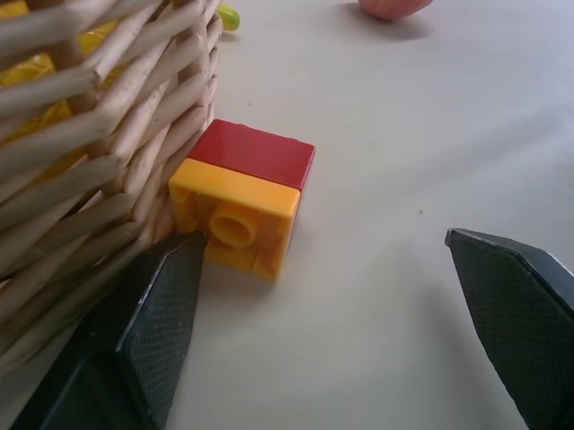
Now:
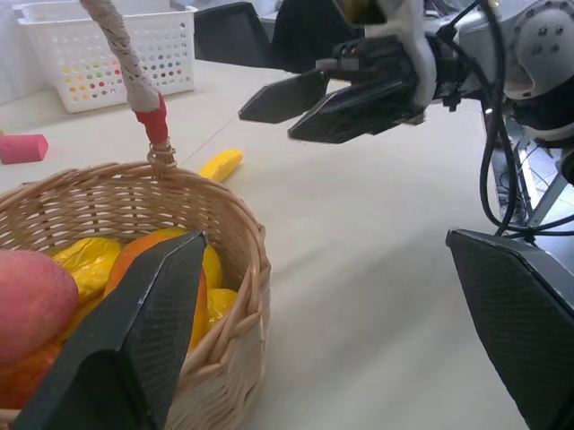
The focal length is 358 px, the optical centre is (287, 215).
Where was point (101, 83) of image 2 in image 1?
out of view
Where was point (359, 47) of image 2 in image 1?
out of view
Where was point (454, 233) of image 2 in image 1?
on the gripper
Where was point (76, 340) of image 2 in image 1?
on the gripper
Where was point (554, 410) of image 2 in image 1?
on the gripper
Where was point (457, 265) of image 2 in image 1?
on the gripper
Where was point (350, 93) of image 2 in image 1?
out of view
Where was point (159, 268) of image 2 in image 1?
on the gripper
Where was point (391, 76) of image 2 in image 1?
out of view
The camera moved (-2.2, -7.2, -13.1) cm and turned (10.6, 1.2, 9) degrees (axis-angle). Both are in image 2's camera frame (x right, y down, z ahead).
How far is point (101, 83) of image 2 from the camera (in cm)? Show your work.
In image 1: out of view, so can't triangulate
Depth by eye ≈ 58.3 cm
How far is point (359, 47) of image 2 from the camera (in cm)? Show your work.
In image 1: out of view, so can't triangulate
Depth by eye ≈ 22.6 cm
